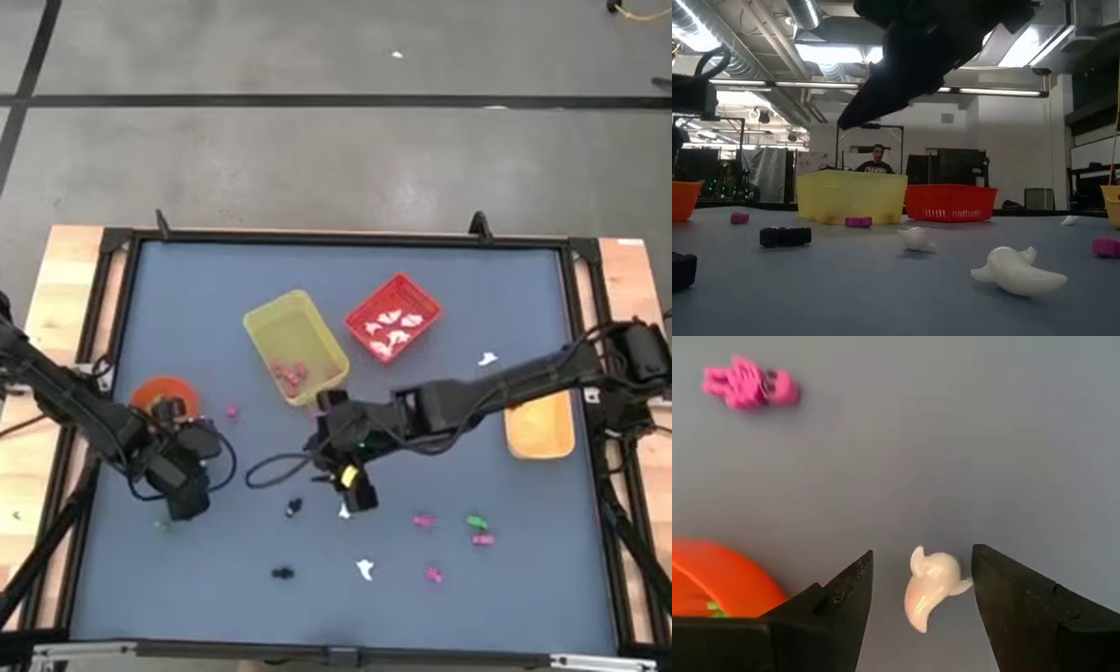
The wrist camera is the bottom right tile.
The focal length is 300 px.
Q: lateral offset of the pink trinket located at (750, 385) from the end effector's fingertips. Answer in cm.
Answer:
Looks like 6.1 cm to the left.
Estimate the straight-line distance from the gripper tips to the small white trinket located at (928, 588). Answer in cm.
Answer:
1.1 cm.
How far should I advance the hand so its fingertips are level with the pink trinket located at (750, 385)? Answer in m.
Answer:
0.024 m forward.
